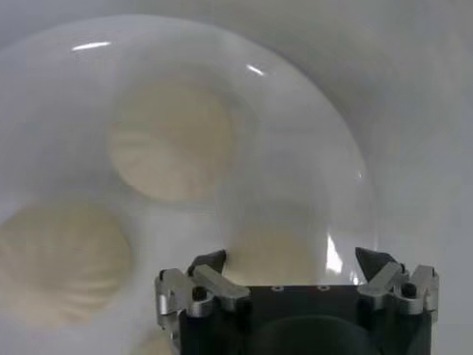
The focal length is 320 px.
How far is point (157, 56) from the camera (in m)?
0.207
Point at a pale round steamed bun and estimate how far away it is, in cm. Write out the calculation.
Position in the image: (56, 253)
Opposite edges: (55, 203), (55, 325)
Size in the image = 325 - 203 = 122 px
True size ~ 8.5 cm
Depth = focal length * true size / size in the image = 320 * 8.5 / 122 = 22.3 cm
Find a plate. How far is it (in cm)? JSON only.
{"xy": [45, 88], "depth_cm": 19.3}
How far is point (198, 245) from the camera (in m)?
0.240
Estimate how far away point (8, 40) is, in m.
0.200
